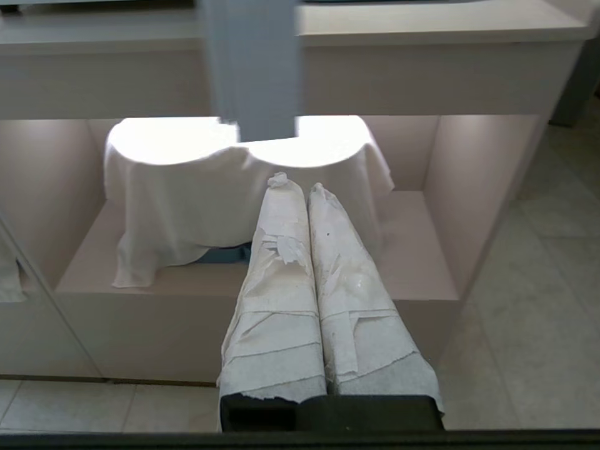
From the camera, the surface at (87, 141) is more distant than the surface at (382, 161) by 12.3 centimetres.
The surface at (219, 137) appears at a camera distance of 74.3 centimetres.
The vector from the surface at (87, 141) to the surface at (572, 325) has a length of 147.1 centimetres.
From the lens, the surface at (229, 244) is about 82.4 centimetres away.
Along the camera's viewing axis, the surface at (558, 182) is 173.8 centimetres out.
